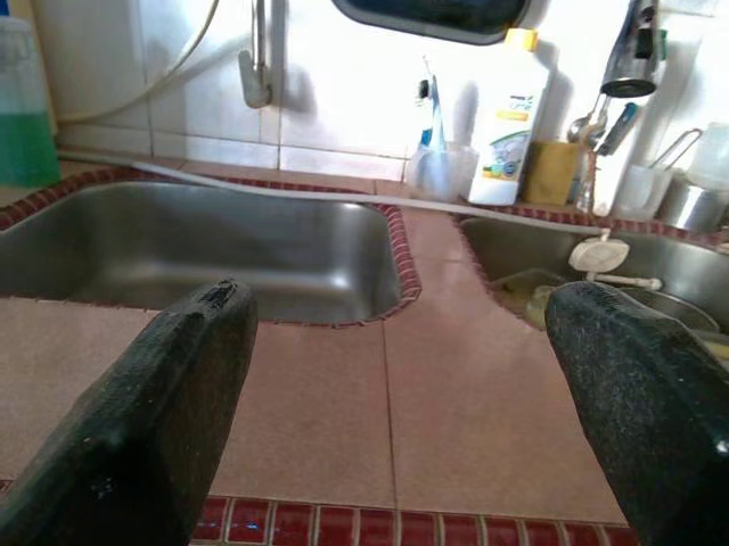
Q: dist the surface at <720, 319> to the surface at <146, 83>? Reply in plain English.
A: The surface at <720, 319> and the surface at <146, 83> are 34in apart.
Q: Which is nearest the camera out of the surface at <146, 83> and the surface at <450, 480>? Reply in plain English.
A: Of the surface at <146, 83> and the surface at <450, 480>, the one in front from the camera's view is the surface at <450, 480>.
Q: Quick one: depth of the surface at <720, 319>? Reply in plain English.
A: The range from the camera to the surface at <720, 319> is 25in.
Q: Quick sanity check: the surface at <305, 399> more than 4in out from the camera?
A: yep
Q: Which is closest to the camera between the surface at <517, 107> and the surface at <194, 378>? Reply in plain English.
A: The nearer to the camera, of the surface at <517, 107> and the surface at <194, 378>, is the surface at <194, 378>.
